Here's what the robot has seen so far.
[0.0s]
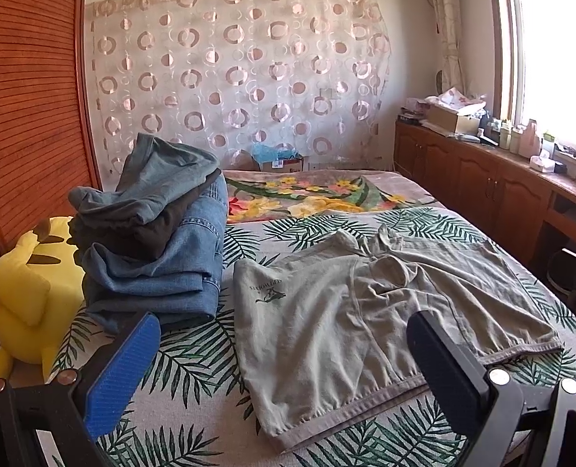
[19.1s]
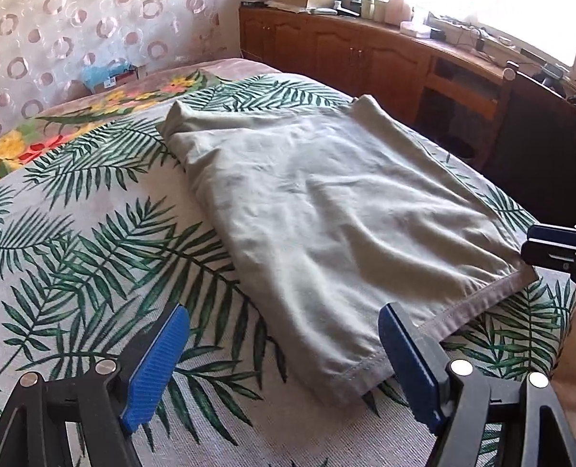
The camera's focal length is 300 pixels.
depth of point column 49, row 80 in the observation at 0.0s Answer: 67.5cm
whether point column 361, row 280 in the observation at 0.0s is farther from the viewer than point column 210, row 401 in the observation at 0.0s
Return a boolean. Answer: True
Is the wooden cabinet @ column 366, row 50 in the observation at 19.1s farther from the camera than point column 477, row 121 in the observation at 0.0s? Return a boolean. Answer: False
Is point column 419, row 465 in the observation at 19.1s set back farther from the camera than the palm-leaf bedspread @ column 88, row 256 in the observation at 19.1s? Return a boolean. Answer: False
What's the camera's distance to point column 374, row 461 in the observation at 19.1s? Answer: 9.7cm
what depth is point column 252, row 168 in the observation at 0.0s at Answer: 211.5cm
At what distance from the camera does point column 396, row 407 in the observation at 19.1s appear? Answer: 11.5cm
